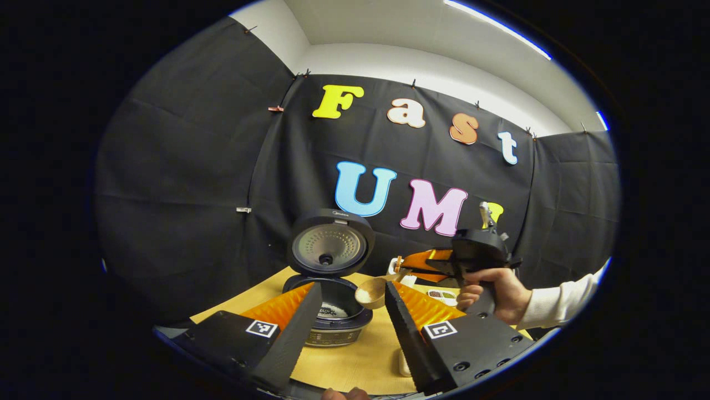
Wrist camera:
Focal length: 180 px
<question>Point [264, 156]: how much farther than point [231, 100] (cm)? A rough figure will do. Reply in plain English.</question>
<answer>Seen from the camera, point [264, 156] lies further off than point [231, 100] by about 37 cm.</answer>
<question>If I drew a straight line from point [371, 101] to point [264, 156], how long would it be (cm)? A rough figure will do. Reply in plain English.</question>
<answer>Going straight from point [371, 101] to point [264, 156] covers 77 cm.</answer>
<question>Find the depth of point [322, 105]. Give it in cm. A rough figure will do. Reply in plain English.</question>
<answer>Point [322, 105] is at a depth of 99 cm.</answer>
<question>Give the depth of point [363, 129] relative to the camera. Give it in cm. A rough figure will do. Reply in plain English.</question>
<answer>The distance between the lens and point [363, 129] is 98 cm.</answer>
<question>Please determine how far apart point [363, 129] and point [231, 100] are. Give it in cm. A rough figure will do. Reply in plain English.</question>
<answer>A straight line from point [363, 129] to point [231, 100] would be 79 cm long.</answer>
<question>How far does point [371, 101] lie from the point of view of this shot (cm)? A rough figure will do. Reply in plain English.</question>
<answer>In this image, the depth of point [371, 101] is roughly 97 cm.</answer>
